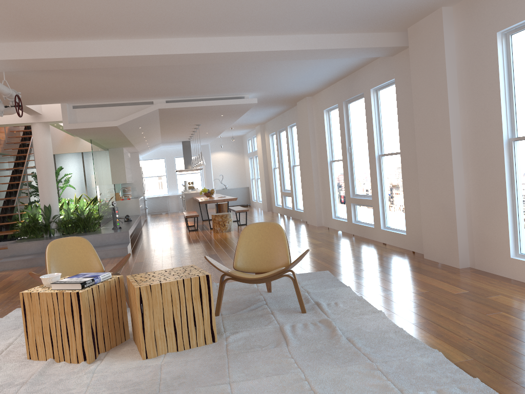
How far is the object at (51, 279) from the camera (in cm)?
345.7
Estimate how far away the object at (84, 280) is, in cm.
342.4
